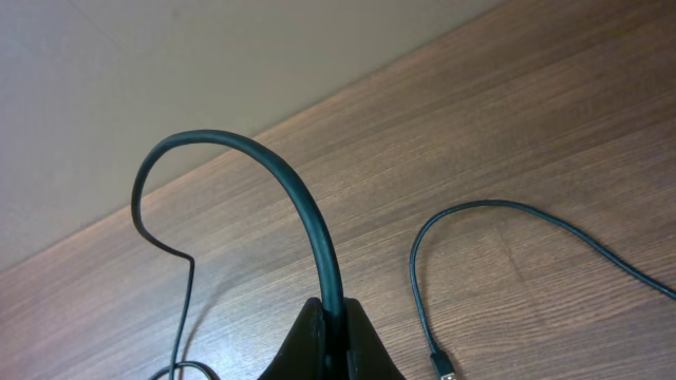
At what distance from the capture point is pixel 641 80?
0.343m

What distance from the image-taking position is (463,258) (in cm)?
33.1

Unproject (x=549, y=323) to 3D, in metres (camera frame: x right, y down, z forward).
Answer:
(0.177, 0.111, 0.279)

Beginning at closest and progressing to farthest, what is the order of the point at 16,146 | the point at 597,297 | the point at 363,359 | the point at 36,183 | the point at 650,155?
the point at 363,359, the point at 597,297, the point at 650,155, the point at 16,146, the point at 36,183

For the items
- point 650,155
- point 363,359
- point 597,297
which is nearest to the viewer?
point 363,359

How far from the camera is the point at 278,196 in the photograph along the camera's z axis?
0.463 metres

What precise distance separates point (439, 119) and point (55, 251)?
27.36 inches

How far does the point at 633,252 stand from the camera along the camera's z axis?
0.279 meters

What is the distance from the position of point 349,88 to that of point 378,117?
83 mm

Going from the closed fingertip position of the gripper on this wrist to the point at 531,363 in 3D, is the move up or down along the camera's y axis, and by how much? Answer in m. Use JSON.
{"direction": "down", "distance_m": 0.105}

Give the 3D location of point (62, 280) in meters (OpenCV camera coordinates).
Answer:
(-0.454, 0.152, 0.566)

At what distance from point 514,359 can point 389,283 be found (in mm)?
124

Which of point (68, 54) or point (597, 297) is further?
point (68, 54)

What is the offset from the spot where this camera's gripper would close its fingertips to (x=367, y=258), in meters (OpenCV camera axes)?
(0.035, 0.040, 0.276)

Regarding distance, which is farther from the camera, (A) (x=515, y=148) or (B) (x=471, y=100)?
(B) (x=471, y=100)

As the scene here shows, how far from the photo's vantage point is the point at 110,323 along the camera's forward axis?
476 millimetres

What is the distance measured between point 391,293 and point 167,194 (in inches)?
16.12

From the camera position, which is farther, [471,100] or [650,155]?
[471,100]

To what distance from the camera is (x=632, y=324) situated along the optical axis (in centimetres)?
25.9

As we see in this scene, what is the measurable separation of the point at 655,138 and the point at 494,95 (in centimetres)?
15.4

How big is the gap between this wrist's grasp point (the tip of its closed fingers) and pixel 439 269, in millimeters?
265

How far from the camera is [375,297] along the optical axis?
34.7 centimetres

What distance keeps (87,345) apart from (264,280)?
29.1 cm

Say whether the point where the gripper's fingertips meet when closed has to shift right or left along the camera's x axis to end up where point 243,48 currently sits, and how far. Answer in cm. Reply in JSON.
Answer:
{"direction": "left", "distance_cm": 11.5}

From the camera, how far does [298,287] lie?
0.386 metres

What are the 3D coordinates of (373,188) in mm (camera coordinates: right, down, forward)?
(46, -1, 410)

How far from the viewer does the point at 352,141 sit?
0.458 meters
